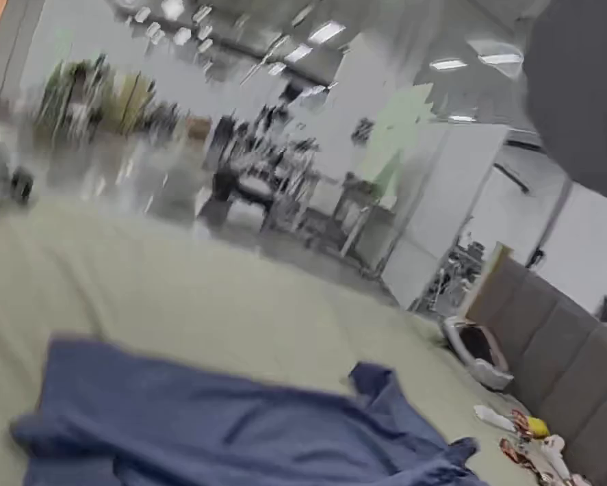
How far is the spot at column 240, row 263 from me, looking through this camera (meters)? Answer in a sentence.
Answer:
The depth is 0.98 m.
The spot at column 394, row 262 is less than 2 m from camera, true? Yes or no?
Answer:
No.
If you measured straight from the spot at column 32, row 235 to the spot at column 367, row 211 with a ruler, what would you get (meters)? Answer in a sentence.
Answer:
I get 4.23 m.
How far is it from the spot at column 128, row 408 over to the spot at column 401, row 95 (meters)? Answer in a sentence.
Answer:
They're about 4.86 m apart.
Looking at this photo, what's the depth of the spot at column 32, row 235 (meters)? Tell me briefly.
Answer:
Looks like 0.61 m.
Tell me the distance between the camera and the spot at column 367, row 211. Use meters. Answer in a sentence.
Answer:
I'd say 4.64 m.
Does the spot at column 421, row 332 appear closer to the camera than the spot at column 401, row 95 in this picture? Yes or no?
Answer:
Yes.
